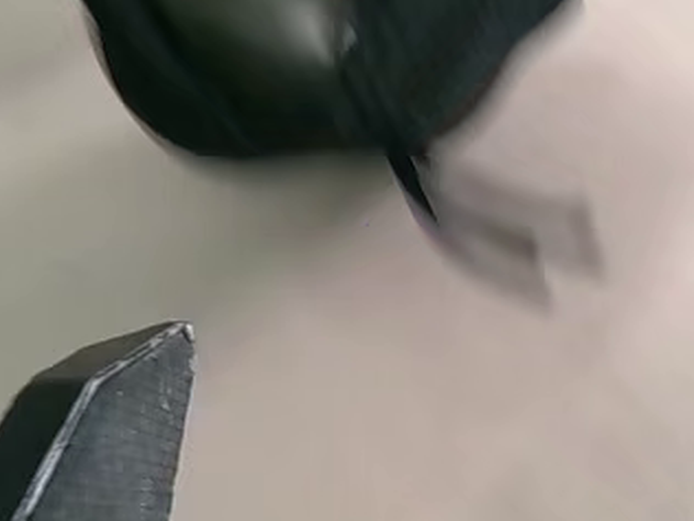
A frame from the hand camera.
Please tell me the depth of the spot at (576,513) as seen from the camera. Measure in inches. About 5.8 inches
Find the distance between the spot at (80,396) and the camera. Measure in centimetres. About 7.4 centimetres
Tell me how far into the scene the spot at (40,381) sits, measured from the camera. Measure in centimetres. About 8.1 centimetres
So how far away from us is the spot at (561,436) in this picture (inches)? About 6.2 inches
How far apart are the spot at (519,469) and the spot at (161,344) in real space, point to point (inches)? About 3.3 inches
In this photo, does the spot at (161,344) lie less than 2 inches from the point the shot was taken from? No
